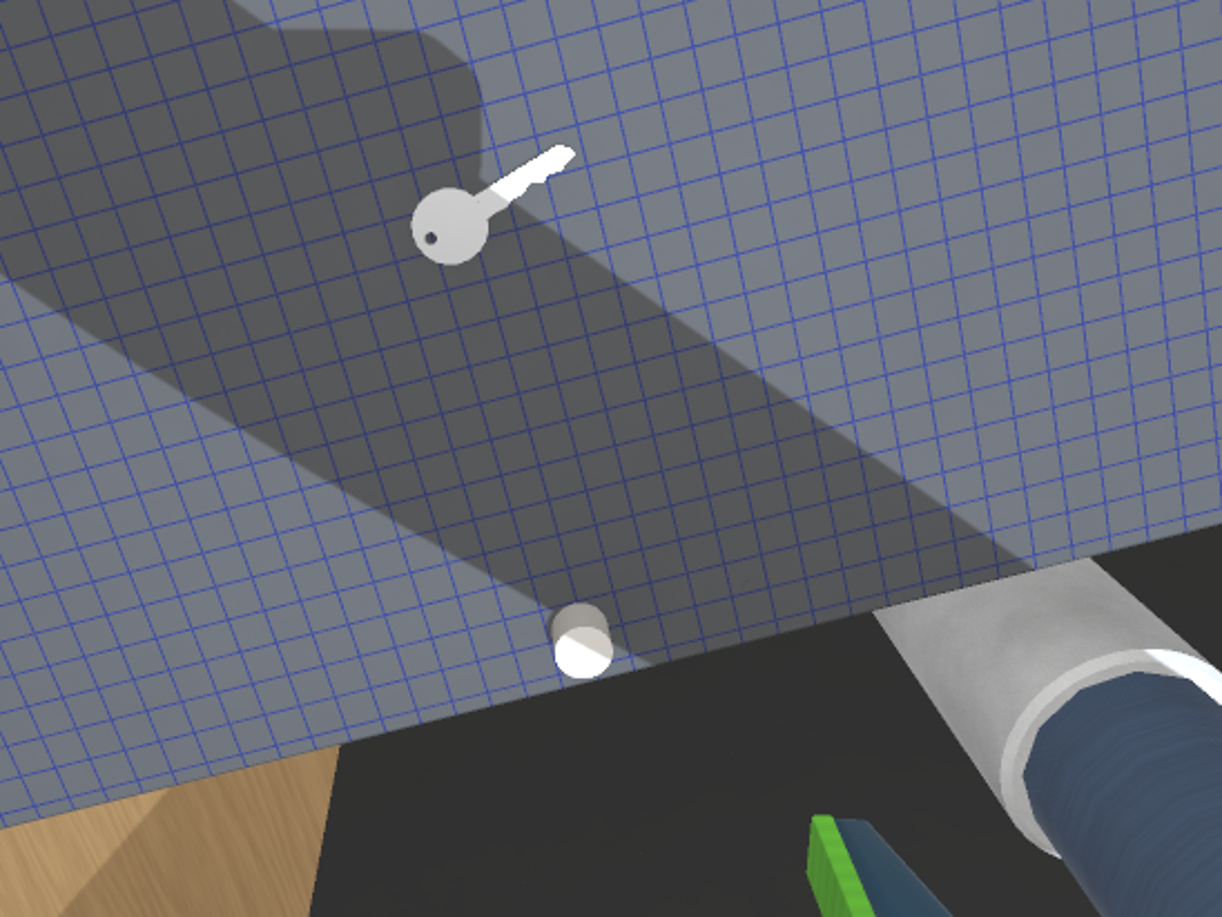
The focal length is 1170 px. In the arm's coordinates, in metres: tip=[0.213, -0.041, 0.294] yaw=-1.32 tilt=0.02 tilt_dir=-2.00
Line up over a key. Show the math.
Key: pixel (473, 213)
Going straight down, the gripper lands at: (396, 246)
Gap right in the image ≈ 0.025 m
Gap up in the image ≈ 0.011 m
Image right, in the arm's axes = (cos(yaw), sin(yaw)) = (cos(-1.32), sin(-1.32)) = (0.248, -0.969)
Image up, in the arm's axes = (-sin(yaw), cos(yaw)) = (0.969, 0.248)
Move = gap right · image right + gap up · image up = 0.025 · (0.248, -0.969) + 0.011 · (0.969, 0.248) = (0.017, -0.021) m
New position = tip + move = (0.213, -0.041) + (0.017, -0.021) = (0.230, -0.062) m
Distance to move = √(0.017² + (-0.021)²) = 0.027 m
Already lined up (within 0.02 m)? 0.027 ≥ 0.02, so no
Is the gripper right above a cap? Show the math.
Cap: pixel (583, 641)
Going straight down, the gripper lands at: (396, 246)
Gap right in the image ≈ 0.061 m
Gap up in the image ≈ -0.132 m
Image right, in the arm's axes = (cos(yaw), sin(yaw)) = (cos(-1.32), sin(-1.32)) = (0.248, -0.969)
Image up, in the arm's axes = (-sin(yaw), cos(yaw)) = (0.969, 0.248)
Move = gap right · image right + gap up · image up = 0.061 · (0.248, -0.969) + (-0.132) · (0.969, 0.248) = (-0.113, -0.092) m
New position = tip + move = (0.213, -0.041) + (-0.113, -0.092) = (0.100, -0.133) m
Distance to move = √((-0.113)² + (-0.092)²) = 0.146 m
Lined up (within 0.02 m)? 0.146 ≥ 0.02, so no
